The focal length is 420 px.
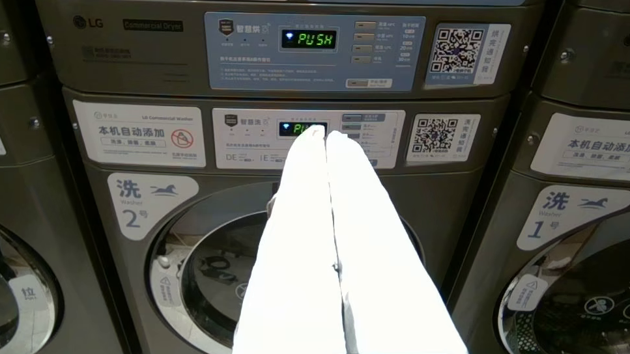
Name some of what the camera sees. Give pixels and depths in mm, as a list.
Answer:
- dryer control panel [315, 50]: 560 mm
- round washer door [207, 271]: 833 mm
- washer control panel [259, 140]: 637 mm

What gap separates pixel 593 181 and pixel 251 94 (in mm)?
559

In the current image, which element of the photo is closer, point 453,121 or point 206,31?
point 206,31

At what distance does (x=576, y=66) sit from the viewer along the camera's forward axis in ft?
2.004

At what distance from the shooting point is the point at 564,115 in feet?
2.138

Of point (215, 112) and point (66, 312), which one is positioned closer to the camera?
point (215, 112)

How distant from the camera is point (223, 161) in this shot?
0.656m

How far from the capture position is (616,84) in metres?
0.613

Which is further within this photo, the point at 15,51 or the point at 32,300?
the point at 32,300

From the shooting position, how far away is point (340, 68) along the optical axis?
579 mm

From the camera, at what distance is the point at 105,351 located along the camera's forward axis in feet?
3.215

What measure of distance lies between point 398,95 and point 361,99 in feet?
0.174

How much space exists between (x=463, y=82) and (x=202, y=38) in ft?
1.205

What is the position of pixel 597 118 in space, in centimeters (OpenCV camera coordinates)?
(40.7, -8.6, 64.6)

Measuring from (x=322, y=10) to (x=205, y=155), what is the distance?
0.274 metres

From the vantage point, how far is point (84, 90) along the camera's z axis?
576 millimetres

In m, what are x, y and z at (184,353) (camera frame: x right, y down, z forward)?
(-0.301, 0.403, 0.961)

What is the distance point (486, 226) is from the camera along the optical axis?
0.816 metres
